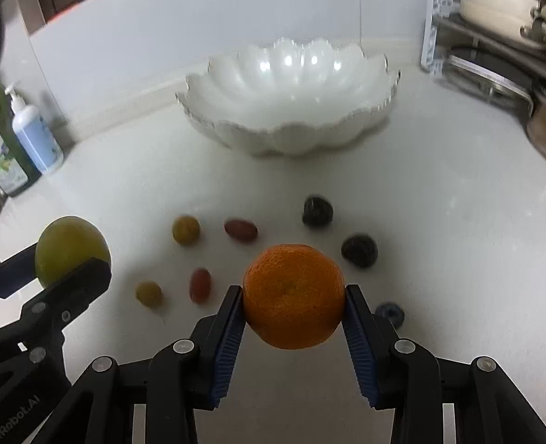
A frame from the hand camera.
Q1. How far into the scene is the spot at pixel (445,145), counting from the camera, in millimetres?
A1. 302 millimetres

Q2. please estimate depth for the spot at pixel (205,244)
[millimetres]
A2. 259 millimetres

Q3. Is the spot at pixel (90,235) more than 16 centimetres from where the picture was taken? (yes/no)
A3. no

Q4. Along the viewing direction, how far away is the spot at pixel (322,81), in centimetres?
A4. 40.3 centimetres

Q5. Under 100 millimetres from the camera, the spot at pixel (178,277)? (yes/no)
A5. no

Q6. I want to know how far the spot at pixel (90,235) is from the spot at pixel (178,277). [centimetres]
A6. 12.1 centimetres

